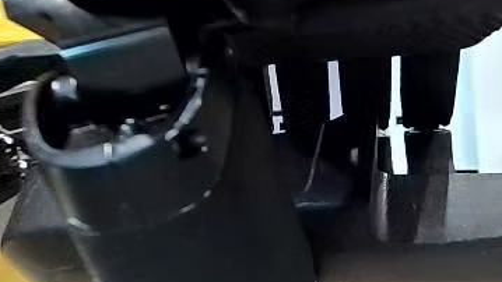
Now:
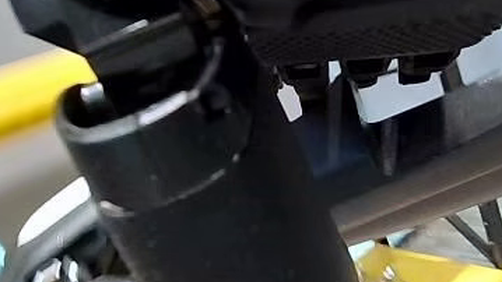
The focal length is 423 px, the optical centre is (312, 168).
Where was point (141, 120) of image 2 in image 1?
moved
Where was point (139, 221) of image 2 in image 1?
on the gripper
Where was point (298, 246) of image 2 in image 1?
on the gripper
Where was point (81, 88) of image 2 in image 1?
on the gripper
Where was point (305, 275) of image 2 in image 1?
on the gripper
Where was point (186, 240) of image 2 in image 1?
on the gripper
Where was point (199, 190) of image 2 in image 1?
on the gripper
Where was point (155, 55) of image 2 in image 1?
on the gripper
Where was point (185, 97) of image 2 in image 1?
moved
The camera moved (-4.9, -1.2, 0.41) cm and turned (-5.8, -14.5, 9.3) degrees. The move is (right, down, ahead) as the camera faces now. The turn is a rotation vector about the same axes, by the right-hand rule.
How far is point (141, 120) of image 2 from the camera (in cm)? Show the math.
In image 1: it moved, so can't triangulate
Depth ≈ 6.1 cm
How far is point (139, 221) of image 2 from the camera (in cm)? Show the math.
In image 1: it moves with the camera, so can't triangulate
Depth ≈ 6.6 cm
